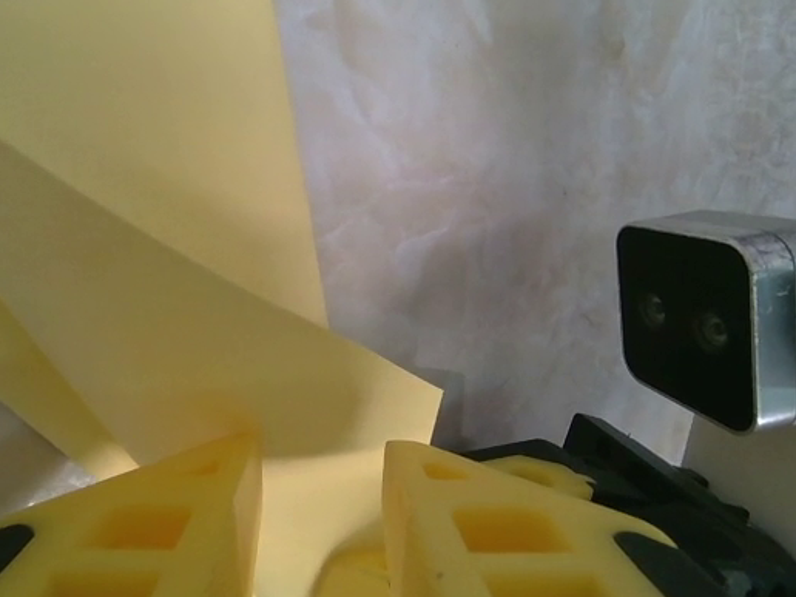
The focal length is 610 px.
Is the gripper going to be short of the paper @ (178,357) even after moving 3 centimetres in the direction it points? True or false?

false

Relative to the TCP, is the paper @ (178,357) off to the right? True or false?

false

